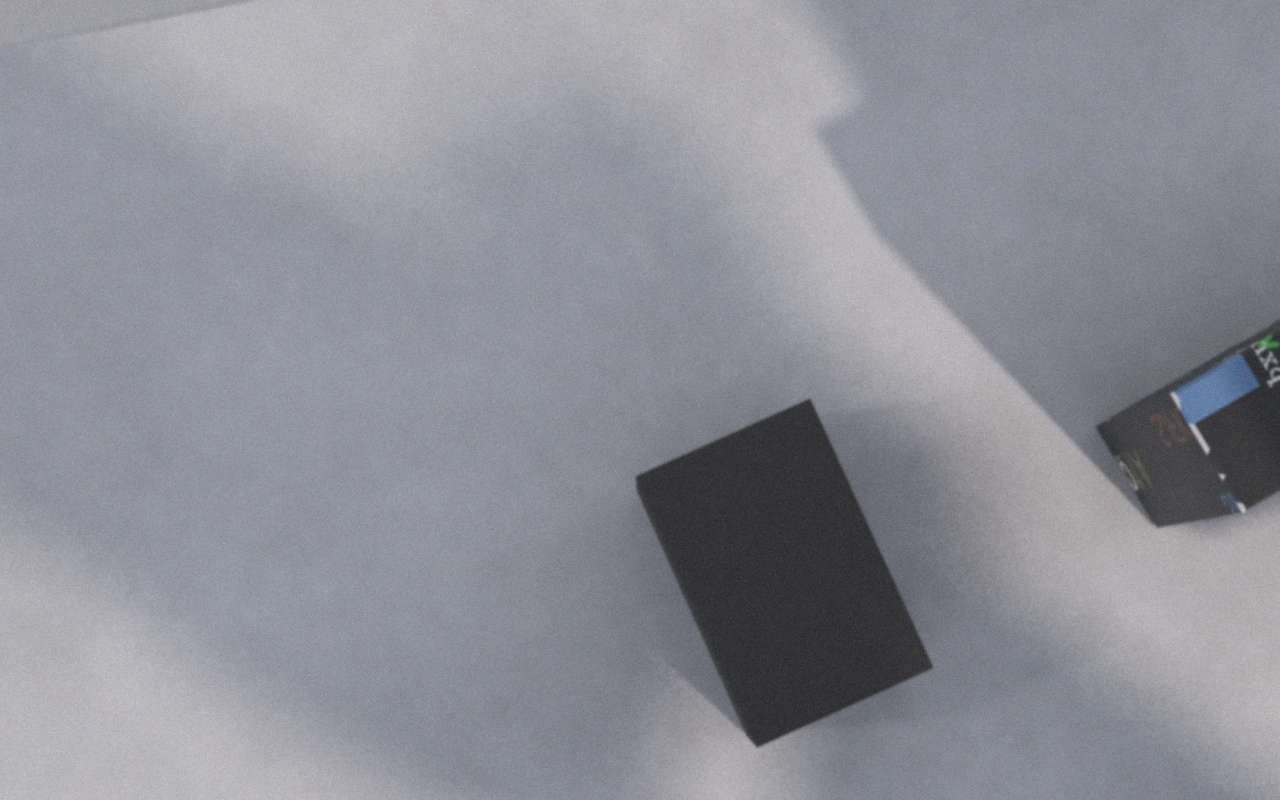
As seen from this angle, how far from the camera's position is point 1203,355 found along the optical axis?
51.0 cm

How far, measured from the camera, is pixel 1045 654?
0.503 metres

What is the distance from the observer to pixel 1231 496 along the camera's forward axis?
0.433 meters

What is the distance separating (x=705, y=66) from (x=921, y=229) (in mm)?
65

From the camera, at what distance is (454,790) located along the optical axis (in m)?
0.500

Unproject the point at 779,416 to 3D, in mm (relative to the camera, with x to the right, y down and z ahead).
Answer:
(30, 4, 457)

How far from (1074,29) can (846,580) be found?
0.155 metres

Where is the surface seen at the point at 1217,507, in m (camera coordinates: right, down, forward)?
(0.120, 0.022, 0.447)

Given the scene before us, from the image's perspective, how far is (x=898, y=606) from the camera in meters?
0.453

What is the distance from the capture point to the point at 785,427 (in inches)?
17.99

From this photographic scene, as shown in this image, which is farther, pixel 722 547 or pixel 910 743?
pixel 910 743

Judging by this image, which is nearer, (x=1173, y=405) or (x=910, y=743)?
(x=1173, y=405)

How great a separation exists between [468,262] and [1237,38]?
0.193 meters

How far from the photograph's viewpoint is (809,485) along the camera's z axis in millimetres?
456

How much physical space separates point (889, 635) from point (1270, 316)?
13.3 centimetres

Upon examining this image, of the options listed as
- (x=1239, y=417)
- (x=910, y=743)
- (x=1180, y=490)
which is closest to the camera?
(x=1239, y=417)

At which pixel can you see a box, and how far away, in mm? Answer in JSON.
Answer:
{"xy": [782, 573], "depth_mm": 454}

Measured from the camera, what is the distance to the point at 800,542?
1.491 ft
